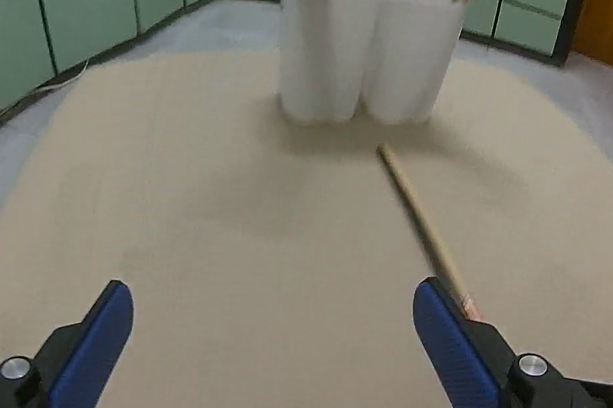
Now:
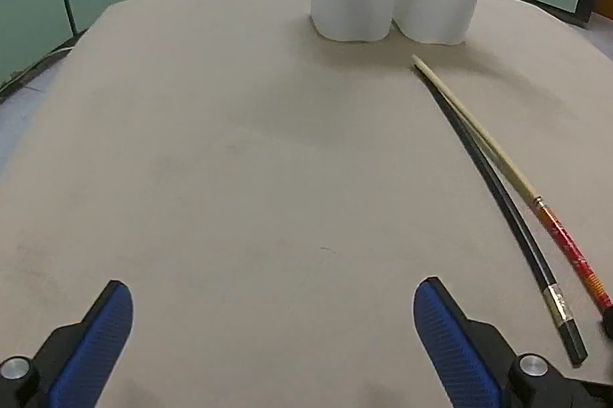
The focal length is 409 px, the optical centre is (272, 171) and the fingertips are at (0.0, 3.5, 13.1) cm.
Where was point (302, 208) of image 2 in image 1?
[259, 306]
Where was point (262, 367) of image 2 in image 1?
out of view
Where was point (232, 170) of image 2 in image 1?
[196, 265]
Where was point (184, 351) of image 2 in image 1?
out of view
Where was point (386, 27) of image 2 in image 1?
[352, 108]
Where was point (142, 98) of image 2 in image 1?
[115, 184]
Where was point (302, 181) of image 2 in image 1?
[260, 278]
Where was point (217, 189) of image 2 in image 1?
[182, 284]
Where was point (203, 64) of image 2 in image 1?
[173, 148]
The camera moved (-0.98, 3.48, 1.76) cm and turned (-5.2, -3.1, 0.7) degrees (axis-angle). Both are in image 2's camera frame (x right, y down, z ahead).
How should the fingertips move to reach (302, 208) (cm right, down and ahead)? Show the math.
Match in image 1: (259, 306)
Lens distortion: too large to triangulate
Depth: about 19.8 cm
Right of the camera = (x - centre x) * depth / focal length = (302 - 272) * 19.8 / 409 = 1.5 cm
Down from the camera = (y - centre y) * depth / focal length = (208 - 171) * 19.8 / 409 = 1.8 cm
From the fingertips = (right, down, depth) - fingertips = (1.5, 1.8, 19.8) - (0.0, 3.5, 13.1) = (1.5, -1.7, 6.7) cm
Is that point where the fingertips would close? no
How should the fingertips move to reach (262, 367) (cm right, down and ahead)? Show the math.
Match in image 1: out of view, so can't triangulate
Depth: about 14.2 cm
Right of the camera: about -0.4 cm
Down from the camera: about 7.4 cm
From the fingertips = (right, down, depth) - fingertips = (-0.4, 7.4, 14.2) - (0.0, 3.5, 13.1) = (-0.4, 3.9, 1.1) cm
Is that point where the fingertips would close? no
